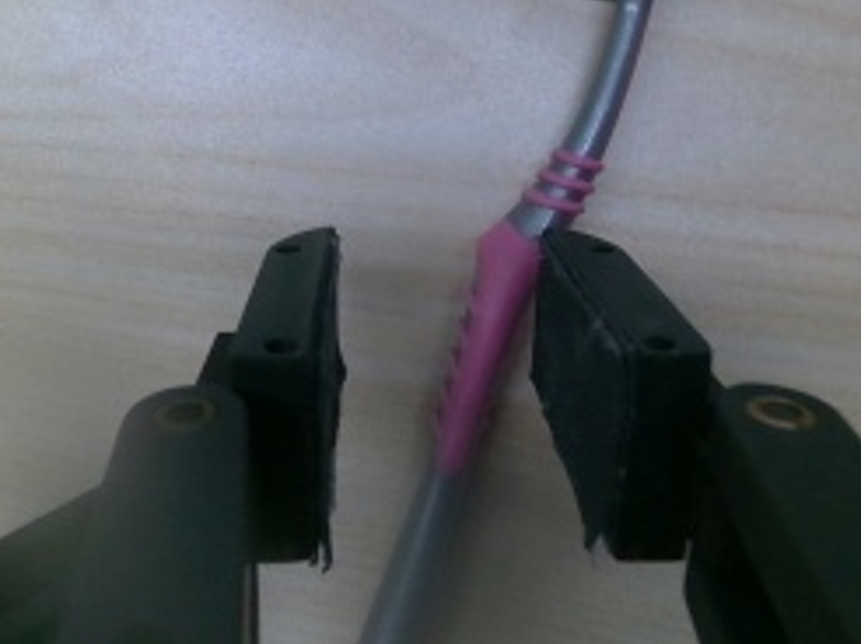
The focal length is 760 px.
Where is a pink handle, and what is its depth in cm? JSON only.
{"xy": [505, 271], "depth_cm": 10.2}
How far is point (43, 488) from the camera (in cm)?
13.2
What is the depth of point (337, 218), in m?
0.13
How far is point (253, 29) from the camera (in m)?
0.13
